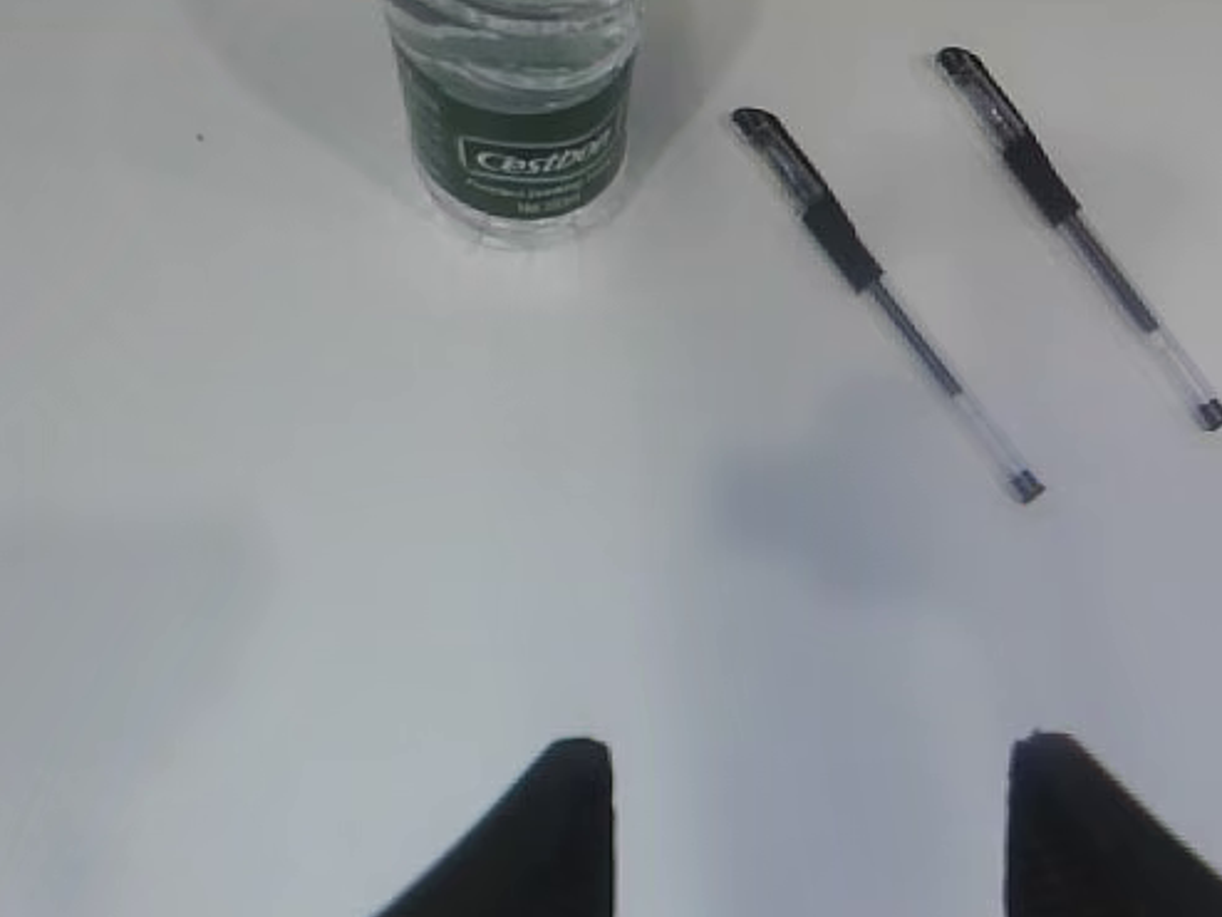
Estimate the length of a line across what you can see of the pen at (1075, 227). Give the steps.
Actual size ≈ 15.0 cm
Endpoints: (947, 47), (1216, 427)
Size in the image = √((1216 - 947)² + (427 - 47)²) = 466 px
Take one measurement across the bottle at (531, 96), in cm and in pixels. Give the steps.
Actual size ≈ 5.3 cm
Endpoints: (405, 96), (625, 96)
Size in the image = 625 - 405 = 220 px
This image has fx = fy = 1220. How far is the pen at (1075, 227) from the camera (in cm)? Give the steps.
Distance = focal length × actual size / size in the image = 1220 × 15.0 / 466 = 39.3 cm
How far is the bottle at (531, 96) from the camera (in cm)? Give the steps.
Distance = focal length × actual size / size in the image = 1220 × 5.3 / 220 = 29.4 cm
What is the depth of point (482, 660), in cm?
32.9
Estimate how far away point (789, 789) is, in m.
0.336
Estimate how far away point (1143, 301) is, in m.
0.393
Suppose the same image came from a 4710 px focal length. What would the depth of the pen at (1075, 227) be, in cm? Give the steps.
Distance = focal length × actual size / size in the image = 4710 × 15.0 / 466 = 151.6 cm
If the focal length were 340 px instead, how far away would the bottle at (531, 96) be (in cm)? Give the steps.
Distance = focal length × actual size / size in the image = 340 × 5.3 / 220 = 8.2 cm
